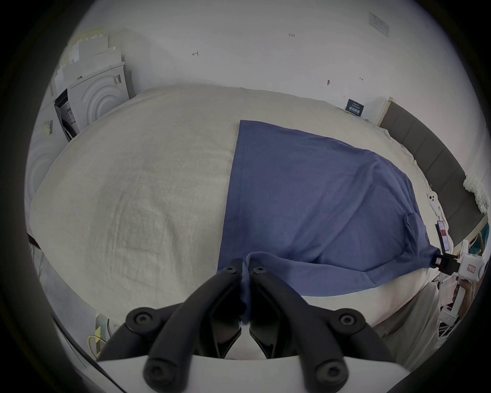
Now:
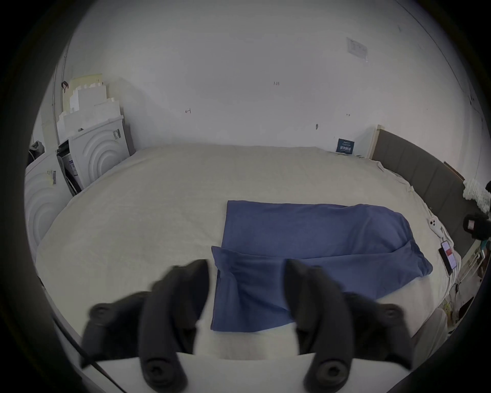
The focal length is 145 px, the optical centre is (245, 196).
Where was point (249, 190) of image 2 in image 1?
[260, 116]
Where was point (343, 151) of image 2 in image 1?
[351, 111]
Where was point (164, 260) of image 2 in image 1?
[169, 168]
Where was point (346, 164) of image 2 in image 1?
[354, 121]
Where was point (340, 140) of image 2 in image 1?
[350, 101]
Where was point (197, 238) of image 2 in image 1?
[208, 147]
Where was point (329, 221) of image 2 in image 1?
[339, 153]
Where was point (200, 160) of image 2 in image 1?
[207, 94]
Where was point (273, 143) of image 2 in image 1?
[282, 90]
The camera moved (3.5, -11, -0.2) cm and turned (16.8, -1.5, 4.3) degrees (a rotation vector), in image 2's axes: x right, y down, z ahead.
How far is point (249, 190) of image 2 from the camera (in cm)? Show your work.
Same point in image 1: (260, 116)
Lens distortion: too large to triangulate
Estimated depth ≈ 49.3 cm
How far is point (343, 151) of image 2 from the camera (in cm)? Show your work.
Same point in image 1: (351, 111)
Lens distortion: too large to triangulate
Estimated depth ≈ 102.9 cm
